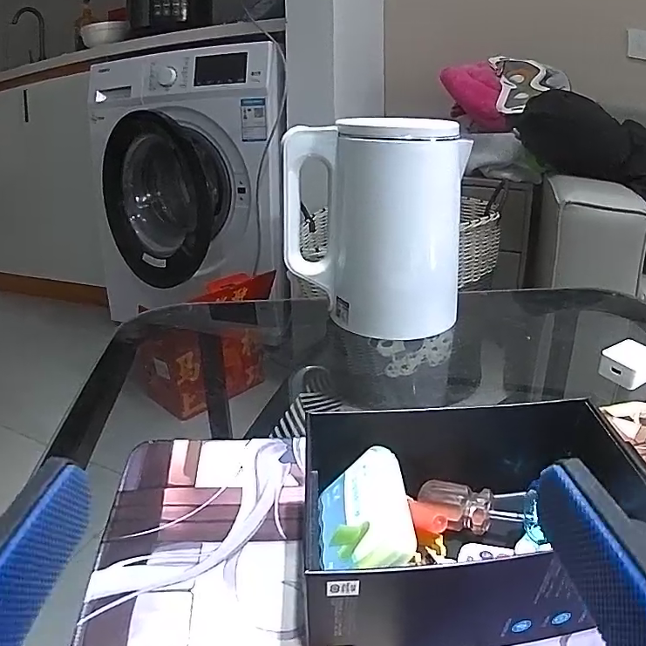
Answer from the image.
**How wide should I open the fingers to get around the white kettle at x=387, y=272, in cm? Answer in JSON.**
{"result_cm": 18.2}

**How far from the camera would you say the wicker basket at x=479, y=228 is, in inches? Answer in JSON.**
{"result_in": 42.0}

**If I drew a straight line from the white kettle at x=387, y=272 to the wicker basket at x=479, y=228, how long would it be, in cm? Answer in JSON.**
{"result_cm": 61.0}

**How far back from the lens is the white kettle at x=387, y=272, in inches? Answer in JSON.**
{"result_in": 21.0}

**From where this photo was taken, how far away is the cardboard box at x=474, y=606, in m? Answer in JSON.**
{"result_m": 0.205}

